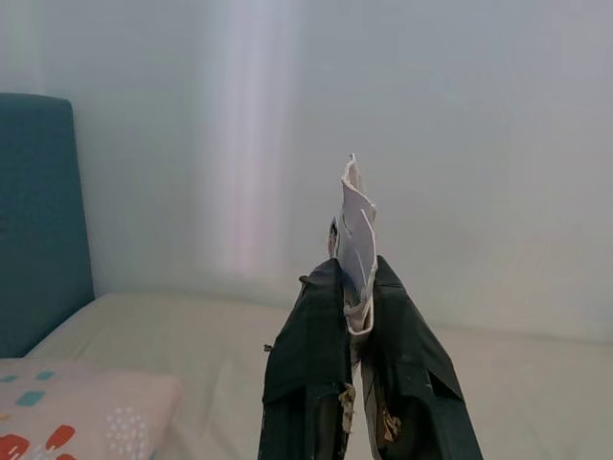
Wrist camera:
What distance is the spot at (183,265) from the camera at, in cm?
92 cm.
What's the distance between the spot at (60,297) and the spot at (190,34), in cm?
61 cm.
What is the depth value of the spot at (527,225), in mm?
829 mm.
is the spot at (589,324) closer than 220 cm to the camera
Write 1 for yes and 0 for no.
1
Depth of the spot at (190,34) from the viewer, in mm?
782 mm.
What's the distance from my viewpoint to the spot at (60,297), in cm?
83 cm.
